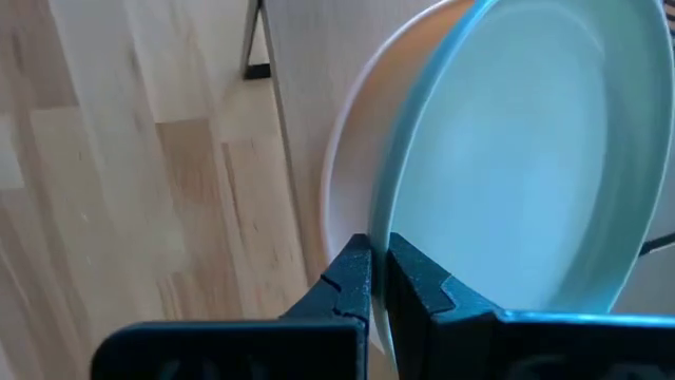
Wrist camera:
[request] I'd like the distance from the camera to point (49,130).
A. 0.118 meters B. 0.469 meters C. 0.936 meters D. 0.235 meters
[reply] D
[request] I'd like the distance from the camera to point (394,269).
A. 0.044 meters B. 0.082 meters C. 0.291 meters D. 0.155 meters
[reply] B
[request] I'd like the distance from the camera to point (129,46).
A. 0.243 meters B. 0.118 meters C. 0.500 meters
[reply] A
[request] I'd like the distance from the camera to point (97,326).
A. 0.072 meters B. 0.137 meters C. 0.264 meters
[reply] C
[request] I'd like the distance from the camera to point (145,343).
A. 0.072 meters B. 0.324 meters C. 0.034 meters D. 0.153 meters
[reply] C
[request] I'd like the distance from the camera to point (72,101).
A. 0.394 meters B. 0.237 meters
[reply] B
